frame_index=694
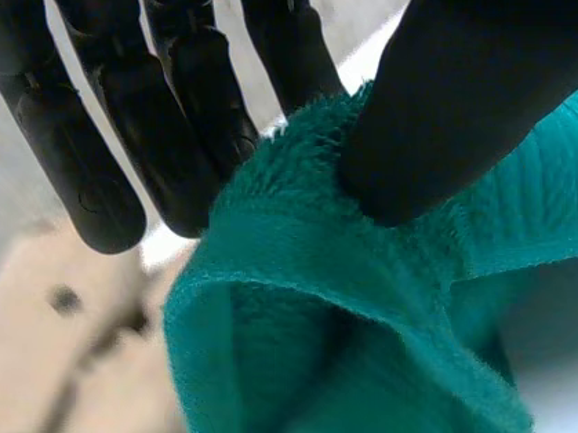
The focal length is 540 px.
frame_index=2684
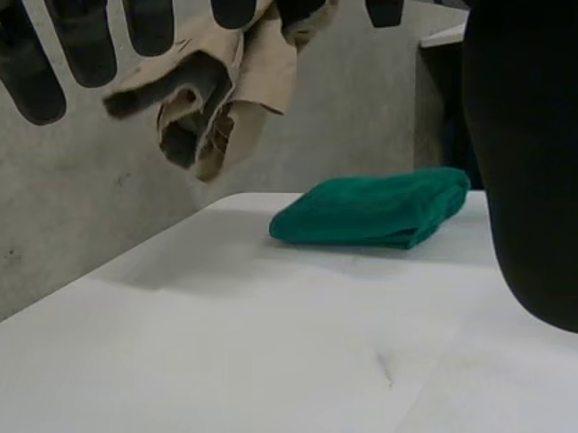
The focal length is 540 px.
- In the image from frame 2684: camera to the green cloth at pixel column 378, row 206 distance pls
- The distance from the camera to the green cloth at pixel column 378, row 206 is 649 mm.
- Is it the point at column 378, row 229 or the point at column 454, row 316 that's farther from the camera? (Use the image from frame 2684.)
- From the camera's viewpoint, the farther of the point at column 378, row 229 and the point at column 454, row 316 is the point at column 378, row 229.
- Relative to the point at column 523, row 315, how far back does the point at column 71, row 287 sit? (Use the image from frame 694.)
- With the point at column 523, row 315 set to zero depth, the point at column 71, row 287 sits at 106 mm.
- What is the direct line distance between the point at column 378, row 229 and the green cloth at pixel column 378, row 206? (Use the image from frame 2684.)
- Between the point at column 378, row 229 and the green cloth at pixel column 378, row 206, the distance is 32 mm.
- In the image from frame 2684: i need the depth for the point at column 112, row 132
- The scene depth at the point at column 112, row 132 is 813 mm.
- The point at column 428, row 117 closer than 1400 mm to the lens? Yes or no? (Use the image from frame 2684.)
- No
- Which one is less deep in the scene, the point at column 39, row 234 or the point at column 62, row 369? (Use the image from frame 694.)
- Comparing the point at column 39, row 234 with the point at column 62, row 369, the nearer to the camera is the point at column 62, row 369.
